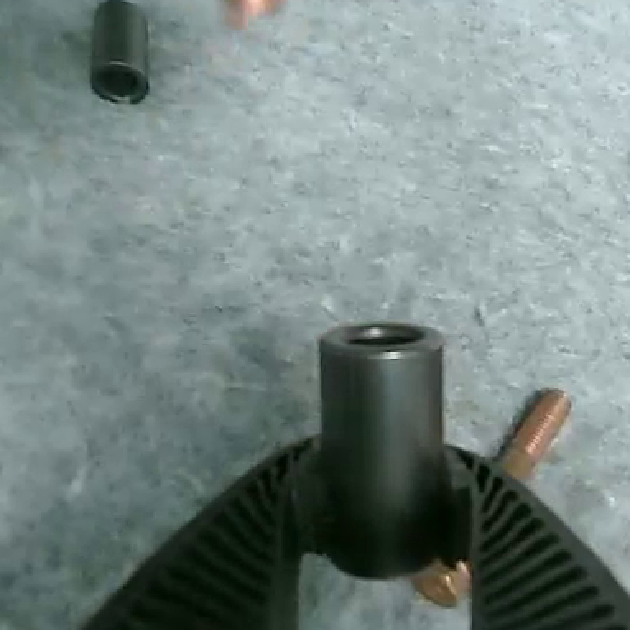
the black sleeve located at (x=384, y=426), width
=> 0.8 inches.
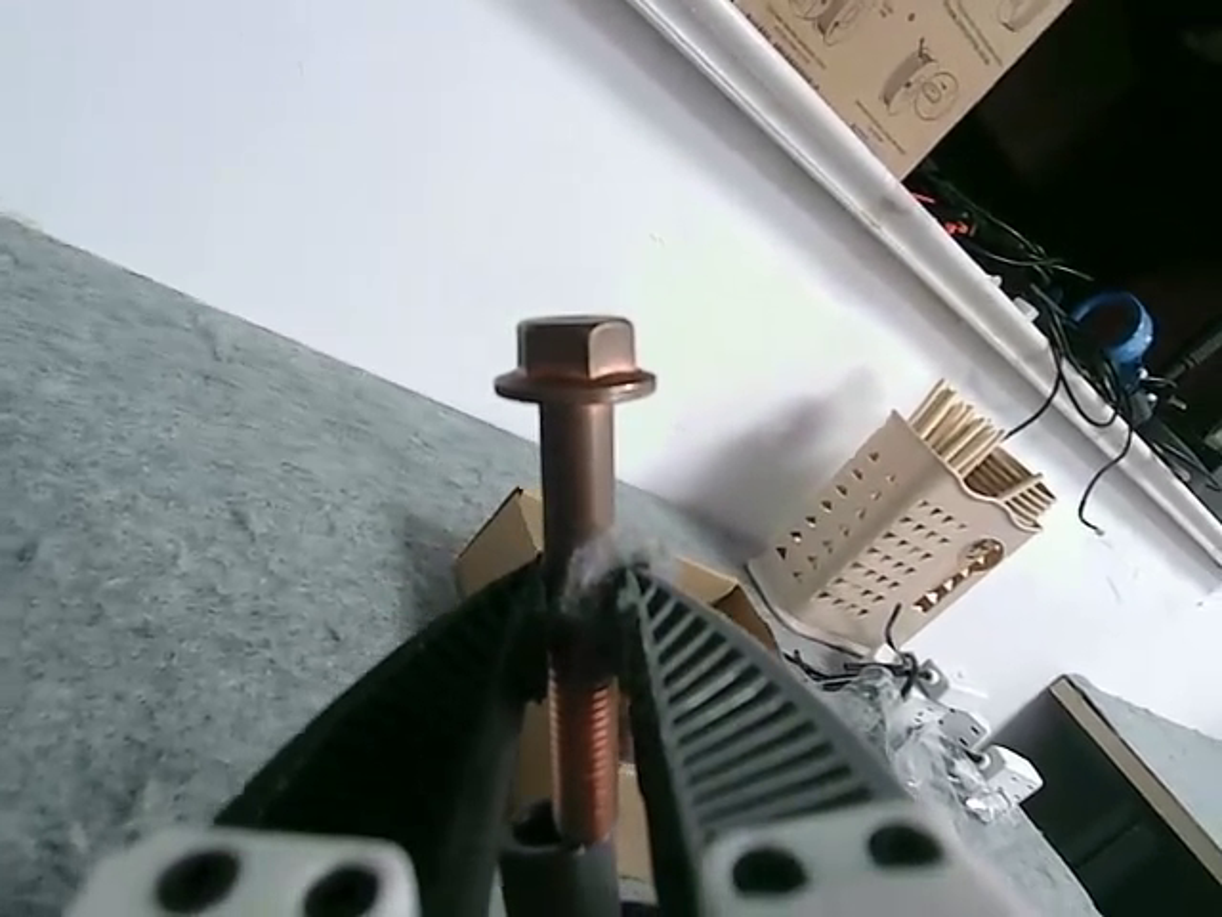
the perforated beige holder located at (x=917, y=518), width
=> 7.7 inches.
